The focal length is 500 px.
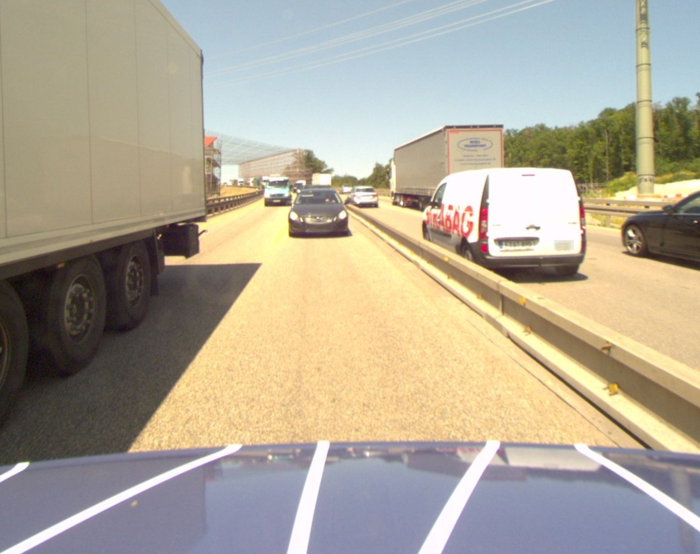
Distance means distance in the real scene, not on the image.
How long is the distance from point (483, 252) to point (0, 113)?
19.9 ft

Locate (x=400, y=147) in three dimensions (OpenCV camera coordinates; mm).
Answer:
(3283, -8587, 32303)

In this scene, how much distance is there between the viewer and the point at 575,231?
606 centimetres

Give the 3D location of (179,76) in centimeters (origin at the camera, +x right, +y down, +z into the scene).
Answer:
(-250, -291, 684)

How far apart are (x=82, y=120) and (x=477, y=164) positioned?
1822 cm

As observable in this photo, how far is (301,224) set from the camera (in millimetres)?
14418

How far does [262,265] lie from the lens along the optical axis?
10.7 metres

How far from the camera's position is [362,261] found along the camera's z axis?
11056 millimetres

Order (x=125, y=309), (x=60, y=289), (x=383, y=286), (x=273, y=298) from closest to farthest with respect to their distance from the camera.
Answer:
(x=60, y=289)
(x=125, y=309)
(x=273, y=298)
(x=383, y=286)

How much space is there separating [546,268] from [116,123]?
16.6ft

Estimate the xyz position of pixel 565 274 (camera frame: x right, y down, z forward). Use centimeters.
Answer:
(249, -7, 605)

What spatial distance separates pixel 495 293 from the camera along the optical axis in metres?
5.53

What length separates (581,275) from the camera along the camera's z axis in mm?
6089

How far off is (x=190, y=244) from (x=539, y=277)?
512 cm

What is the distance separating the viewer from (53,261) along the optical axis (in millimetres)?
3744

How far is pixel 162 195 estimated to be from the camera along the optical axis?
20.3ft

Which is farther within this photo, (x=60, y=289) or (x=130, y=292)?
(x=130, y=292)

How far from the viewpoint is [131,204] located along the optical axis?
517cm

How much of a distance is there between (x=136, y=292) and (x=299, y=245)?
8402mm

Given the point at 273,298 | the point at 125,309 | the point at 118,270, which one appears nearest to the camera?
the point at 118,270

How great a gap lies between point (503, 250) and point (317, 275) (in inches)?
155

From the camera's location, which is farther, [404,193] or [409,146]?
[404,193]

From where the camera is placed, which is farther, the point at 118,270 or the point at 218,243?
the point at 218,243
